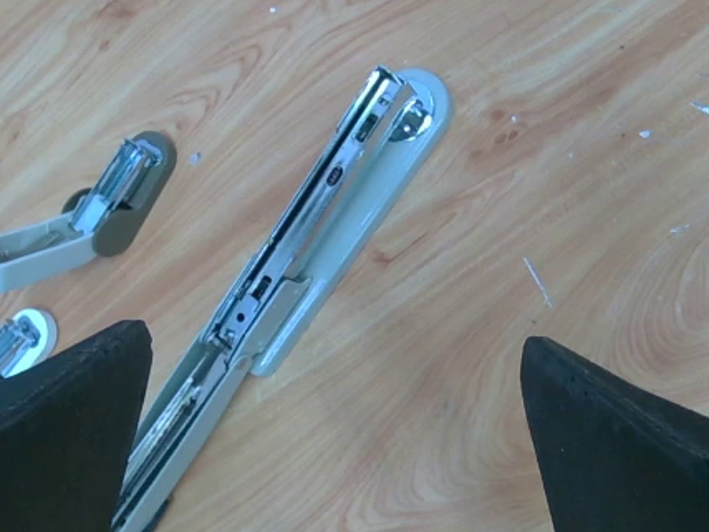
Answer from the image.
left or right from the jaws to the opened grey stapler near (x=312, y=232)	left
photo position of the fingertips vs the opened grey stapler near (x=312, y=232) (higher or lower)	lower
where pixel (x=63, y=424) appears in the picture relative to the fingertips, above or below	below
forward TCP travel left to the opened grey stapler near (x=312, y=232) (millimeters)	102
